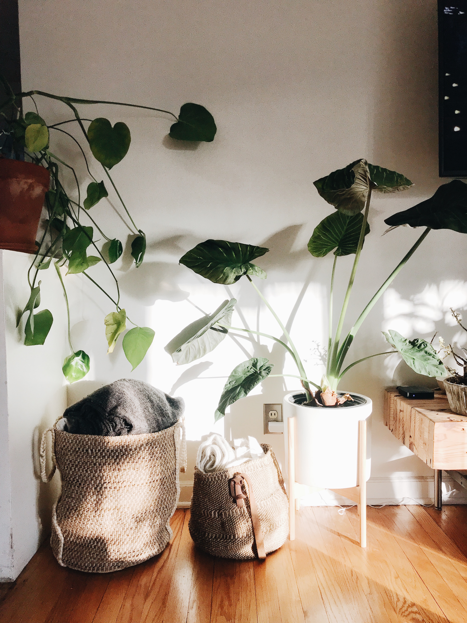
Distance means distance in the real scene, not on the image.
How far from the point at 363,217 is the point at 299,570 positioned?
1.13 metres

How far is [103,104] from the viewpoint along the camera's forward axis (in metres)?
1.58

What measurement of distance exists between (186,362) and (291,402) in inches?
14.8

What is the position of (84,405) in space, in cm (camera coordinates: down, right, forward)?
(31, -48, 132)

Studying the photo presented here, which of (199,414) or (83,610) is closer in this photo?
(83,610)

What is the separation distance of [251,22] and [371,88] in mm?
529

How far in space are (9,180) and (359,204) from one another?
1037 mm

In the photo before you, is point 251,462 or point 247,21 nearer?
point 251,462

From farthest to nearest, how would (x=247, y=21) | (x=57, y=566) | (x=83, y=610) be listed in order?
(x=247, y=21), (x=57, y=566), (x=83, y=610)

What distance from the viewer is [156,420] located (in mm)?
1361

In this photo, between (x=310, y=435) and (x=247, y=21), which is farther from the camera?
(x=247, y=21)

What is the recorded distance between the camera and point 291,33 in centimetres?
157

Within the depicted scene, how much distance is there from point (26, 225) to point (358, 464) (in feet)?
4.21

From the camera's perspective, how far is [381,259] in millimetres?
1601

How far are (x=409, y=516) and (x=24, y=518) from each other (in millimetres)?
1346

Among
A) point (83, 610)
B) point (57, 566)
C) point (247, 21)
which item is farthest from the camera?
point (247, 21)

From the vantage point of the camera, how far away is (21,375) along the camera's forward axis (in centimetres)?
127

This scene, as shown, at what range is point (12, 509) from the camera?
118cm

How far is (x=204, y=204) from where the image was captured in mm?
1604

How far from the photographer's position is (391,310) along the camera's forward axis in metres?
1.61

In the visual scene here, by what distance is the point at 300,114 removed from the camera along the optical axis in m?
1.58

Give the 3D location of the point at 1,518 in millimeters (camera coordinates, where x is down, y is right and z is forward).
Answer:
(604, -677, 1179)

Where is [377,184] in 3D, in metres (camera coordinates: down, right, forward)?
(-0.37, 0.43, 1.19)
